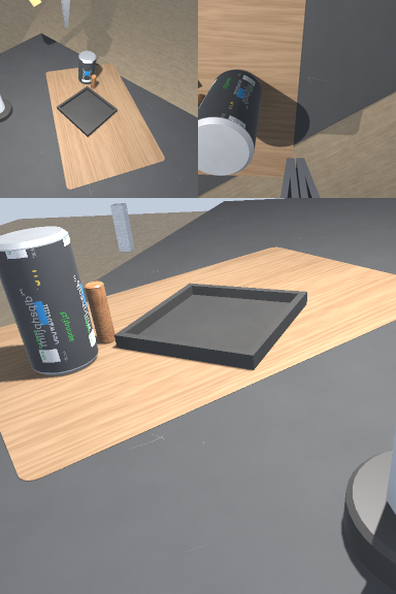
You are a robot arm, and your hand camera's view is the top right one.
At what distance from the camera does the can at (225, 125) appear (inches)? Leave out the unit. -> 8.1
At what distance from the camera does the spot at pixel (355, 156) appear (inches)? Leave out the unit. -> 52.5
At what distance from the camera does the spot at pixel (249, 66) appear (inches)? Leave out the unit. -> 12.2
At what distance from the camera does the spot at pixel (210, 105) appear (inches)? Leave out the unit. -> 8.9
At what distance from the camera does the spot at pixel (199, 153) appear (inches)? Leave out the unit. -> 8.5
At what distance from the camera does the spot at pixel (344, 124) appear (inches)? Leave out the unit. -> 48.7
